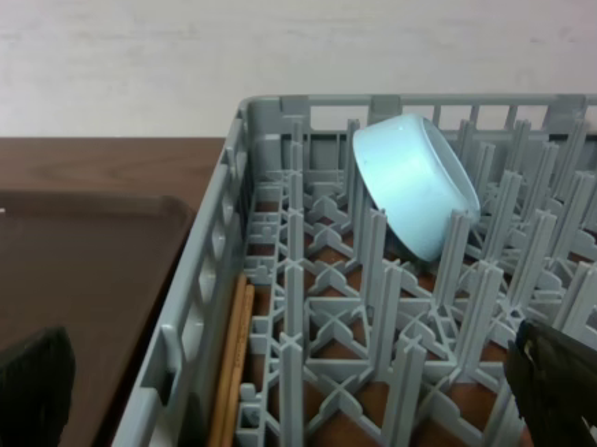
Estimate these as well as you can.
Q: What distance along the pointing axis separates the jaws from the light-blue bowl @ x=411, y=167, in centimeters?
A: 20.7 centimeters in the pointing direction.
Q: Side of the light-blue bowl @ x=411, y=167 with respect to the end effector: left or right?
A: I'm going with right.
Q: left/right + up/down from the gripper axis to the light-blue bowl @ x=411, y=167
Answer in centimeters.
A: Go 8.4 centimeters right and 3.3 centimeters down.
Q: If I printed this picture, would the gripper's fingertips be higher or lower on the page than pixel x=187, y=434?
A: In the picture, the gripper's fingertips appear higher than pixel x=187, y=434.
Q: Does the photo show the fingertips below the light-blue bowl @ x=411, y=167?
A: Yes.
